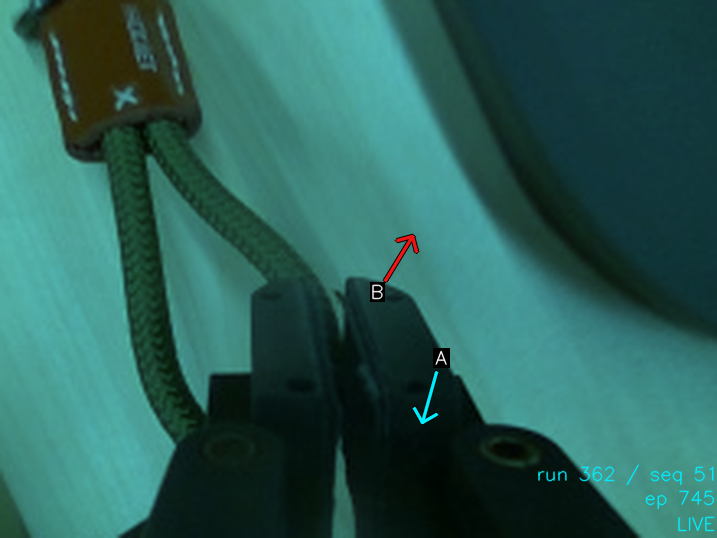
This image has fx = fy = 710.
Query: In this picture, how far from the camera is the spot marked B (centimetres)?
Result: ~14.9 centimeters
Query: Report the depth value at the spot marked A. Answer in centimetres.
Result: ~7.7 centimeters
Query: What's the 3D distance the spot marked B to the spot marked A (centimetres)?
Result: ~7.5 centimeters
